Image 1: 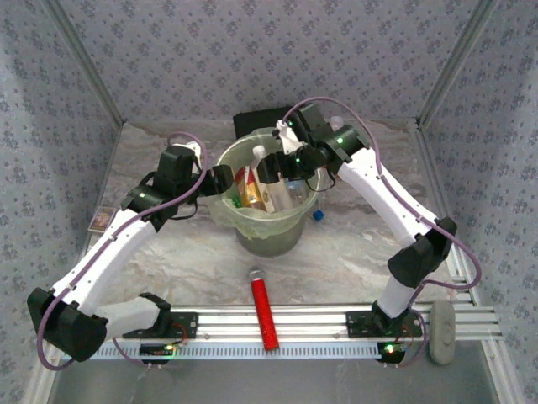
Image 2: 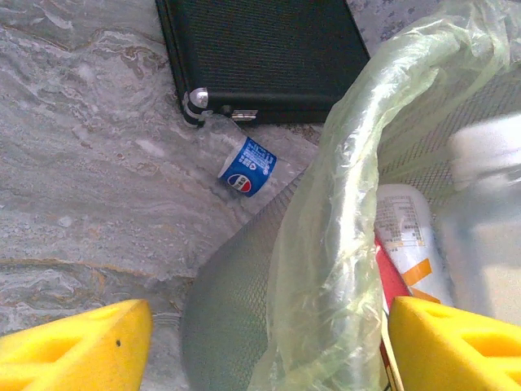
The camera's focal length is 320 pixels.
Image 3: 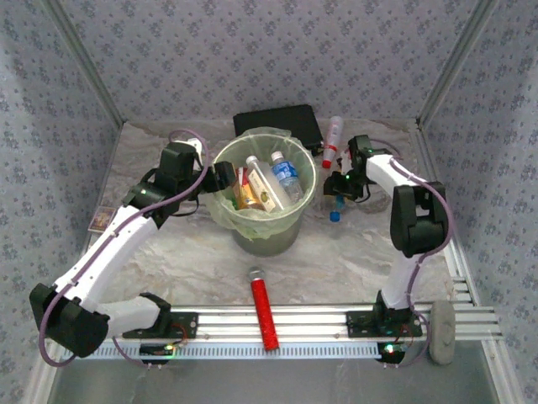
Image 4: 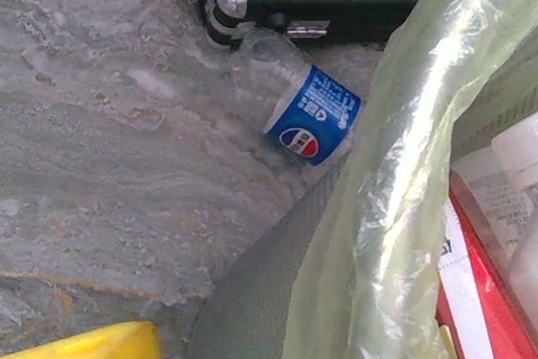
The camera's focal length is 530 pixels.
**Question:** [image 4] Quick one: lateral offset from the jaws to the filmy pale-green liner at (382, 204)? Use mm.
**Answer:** 3 mm to the right

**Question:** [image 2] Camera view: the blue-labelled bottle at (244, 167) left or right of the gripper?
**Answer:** left

